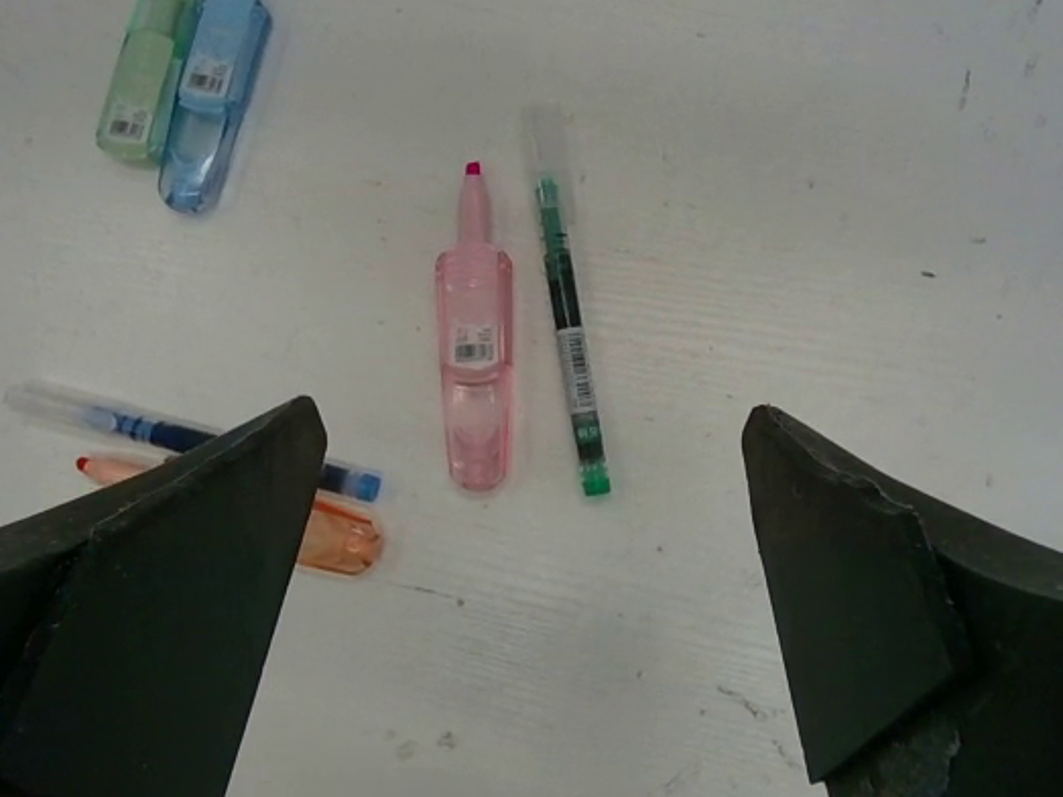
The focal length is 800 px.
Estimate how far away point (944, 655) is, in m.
0.073
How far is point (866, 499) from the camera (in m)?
0.097
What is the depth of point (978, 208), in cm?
27.9
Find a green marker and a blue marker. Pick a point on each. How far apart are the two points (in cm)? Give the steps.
Green marker: pixel (547, 120), depth ≈ 29.4 cm
Blue marker: pixel (222, 66), depth ≈ 29.3 cm
Gap in the image plane ≈ 12.2 cm
Depth gap = 29.4 − 29.3 = 0.1 cm
Distance = √(gap in the image plane² + depth gap²) = √(12.2² + 0.1²) = 12.2 cm
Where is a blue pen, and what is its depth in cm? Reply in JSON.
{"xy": [68, 407], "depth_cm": 29.9}
